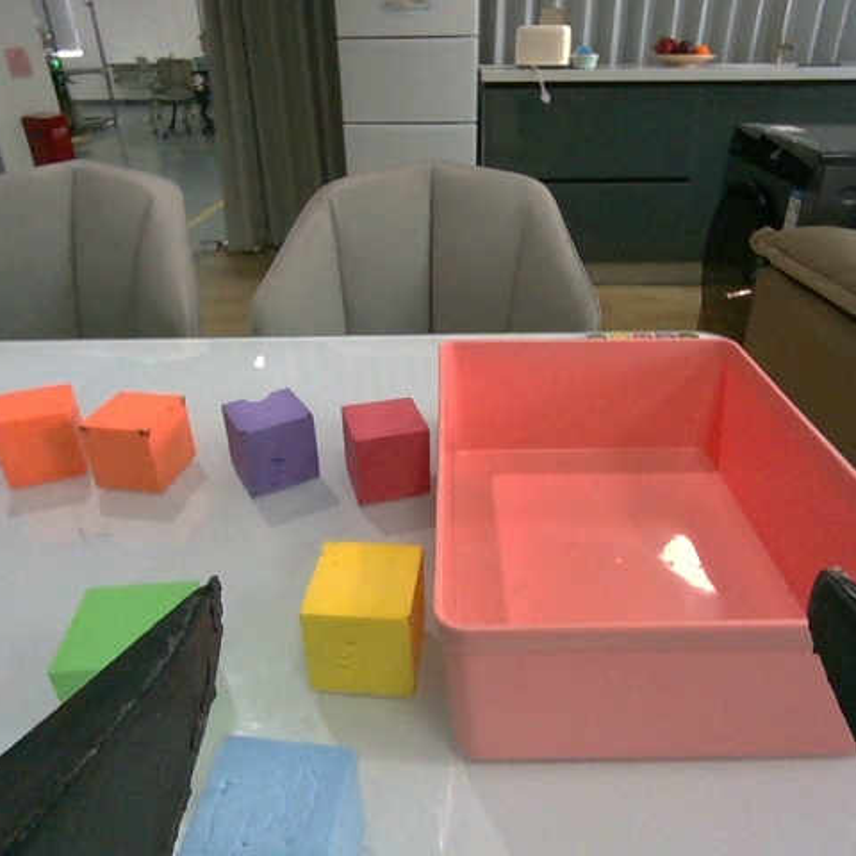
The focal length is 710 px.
(1) What's the minimum gripper opening that fits around the orange block seen at [136, 437], in cm? Just the number.
Solution: 8.8
(2) depth from camera for the paler blue block seen at [279, 798]
Answer in cm. Just the number.
Solution: 28.6
(3) Along the viewing direction, how far away is the orange block seen at [136, 437], in cm? Just the number.
Solution: 55.7
